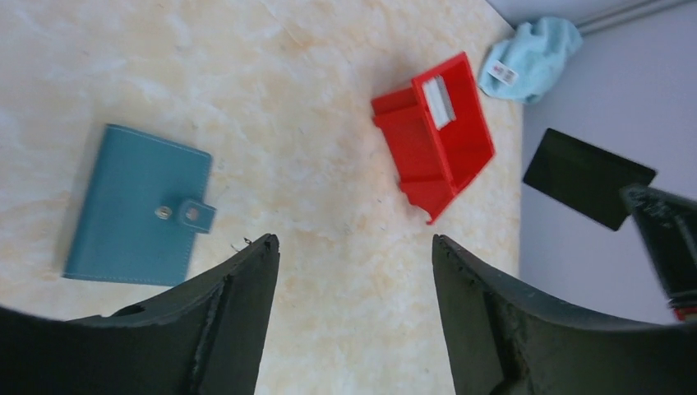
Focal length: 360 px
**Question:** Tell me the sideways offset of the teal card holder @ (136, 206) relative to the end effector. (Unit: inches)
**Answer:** Left: 6.0 in.

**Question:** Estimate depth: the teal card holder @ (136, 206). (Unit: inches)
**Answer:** 9.6 in.

